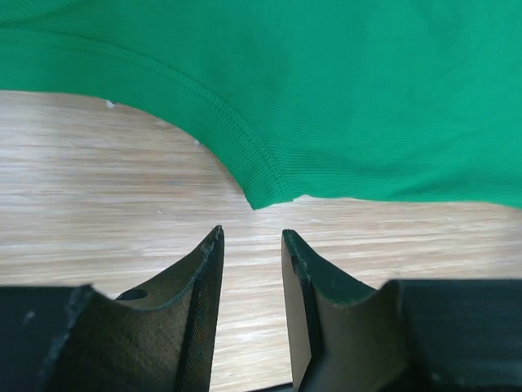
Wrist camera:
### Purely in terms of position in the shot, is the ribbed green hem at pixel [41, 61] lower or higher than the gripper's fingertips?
Higher

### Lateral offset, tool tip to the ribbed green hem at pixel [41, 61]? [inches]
3.5 in to the left

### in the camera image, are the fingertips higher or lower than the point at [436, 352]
Higher

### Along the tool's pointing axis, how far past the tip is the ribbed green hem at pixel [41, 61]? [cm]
Approx. 5.0 cm

